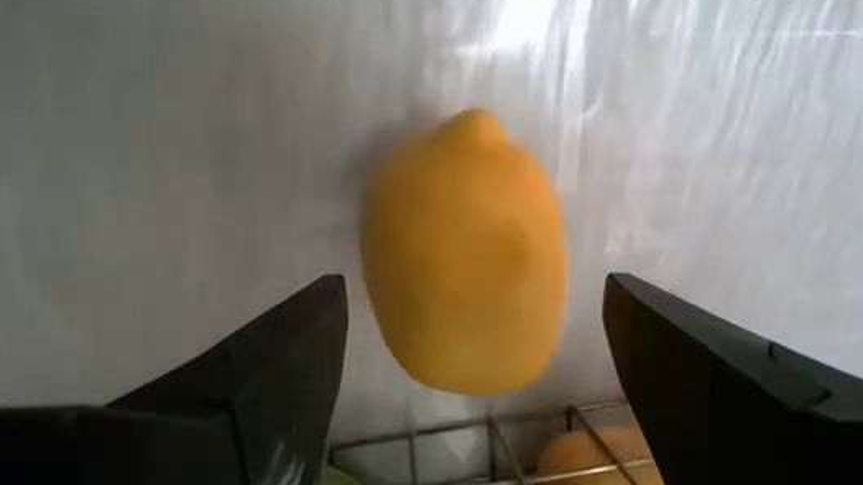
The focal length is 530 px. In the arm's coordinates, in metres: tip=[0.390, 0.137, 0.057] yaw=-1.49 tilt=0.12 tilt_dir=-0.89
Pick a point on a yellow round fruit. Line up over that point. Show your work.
Yellow round fruit: at (464, 229)
Spot straight below the gripper: (462, 265)
Error right in the image ≈ 0.001 m
Error up in the image ≈ 0.008 m
Image right, in the arm's axes = (cos(yaw), sin(yaw)) = (cos(-1.49), sin(-1.49)) = (0.081, -0.997)
Image up, in the arm's axes = (-sin(yaw), cos(yaw)) = (0.997, 0.081)
Move = error right × image right + error up × image up = 0.001 × (0.081, -0.997) + 0.008 × (0.997, 0.081) = (0.008, 0.000) m
New position = tip + move = (0.390, 0.137) + (0.008, 0.000) = (0.398, 0.137) m
Length of the move = √(0.008² + 0.000²) = 0.008 m
Lined up before moving (within 0.02 m)? 0.008 < 0.02, so yes
